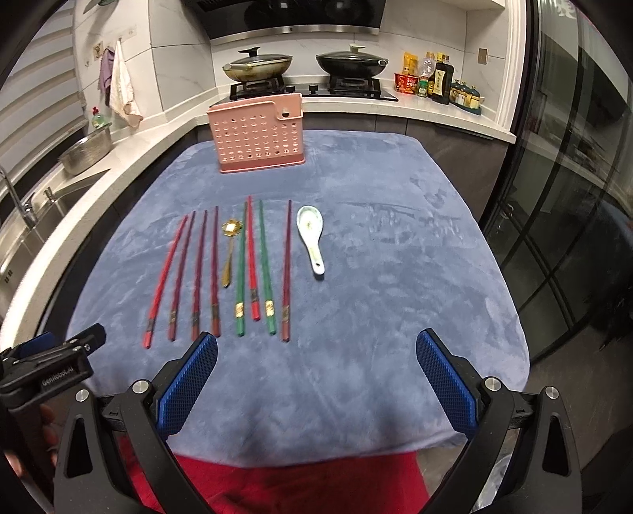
Q1. The pink holder at (x=257, y=134) nearer to the lens than the small gold spoon at (x=228, y=253)?
A1. no

Q2. Length of the straight line joining the red chopstick at (x=164, y=276) and the white ceramic spoon at (x=311, y=237) in inches? Round it. Just the number.
A2. 9

Q3. How far apart, point to point, are the blue cloth at (x=395, y=276) and the small gold spoon at (x=228, y=253) in inches? Round it. Just the number.
A3. 9

Q4. Of the two, point (x=349, y=175) and the blue cloth at (x=395, y=276), which is closest to the camera?
A4. blue cloth at (x=395, y=276)

Q5. depth from camera for point (x=455, y=262)
Report lengths in inches. Round it. Just the number.
A5. 12

Q6. Compute the depth of the white ceramic spoon at (x=311, y=237) in camera coordinates. Report lengths in inches. Round it. Just the number.
A6. 13

